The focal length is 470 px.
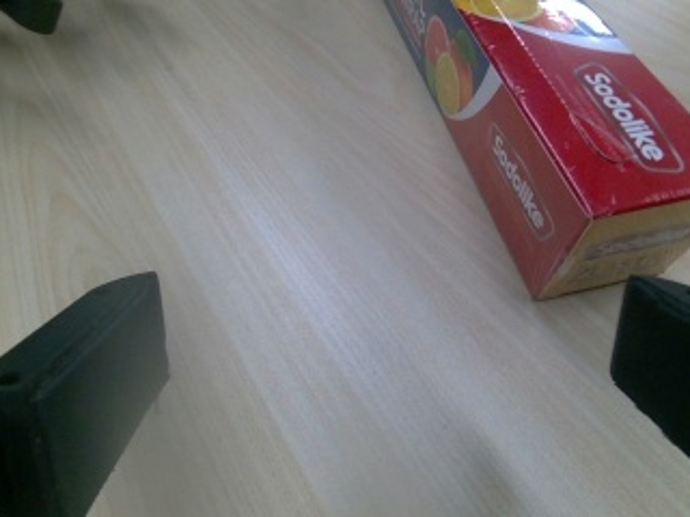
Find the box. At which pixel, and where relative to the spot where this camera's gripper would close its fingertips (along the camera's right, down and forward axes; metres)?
(581, 151), offset (0.063, -0.039, 0.029)

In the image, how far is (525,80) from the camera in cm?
16.0

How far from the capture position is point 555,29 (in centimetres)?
17.4

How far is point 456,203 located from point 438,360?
2.79 inches

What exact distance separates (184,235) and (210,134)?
61 millimetres

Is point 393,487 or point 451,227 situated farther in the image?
point 451,227

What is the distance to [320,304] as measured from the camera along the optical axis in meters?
0.173

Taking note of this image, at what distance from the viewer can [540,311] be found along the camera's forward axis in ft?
0.551

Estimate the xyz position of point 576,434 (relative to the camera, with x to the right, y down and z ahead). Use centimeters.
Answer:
(7.2, 5.4, 14.4)

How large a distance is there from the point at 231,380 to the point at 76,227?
0.102 metres

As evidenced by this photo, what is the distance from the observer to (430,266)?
18.1cm

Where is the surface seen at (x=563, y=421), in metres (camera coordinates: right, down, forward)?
(0.069, 0.051, 0.146)

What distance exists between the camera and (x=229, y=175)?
0.212 meters

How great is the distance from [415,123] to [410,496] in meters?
0.162

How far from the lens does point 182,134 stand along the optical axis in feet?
0.751

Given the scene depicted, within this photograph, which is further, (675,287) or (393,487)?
(393,487)

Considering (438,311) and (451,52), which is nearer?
(438,311)

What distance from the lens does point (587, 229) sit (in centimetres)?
13.5
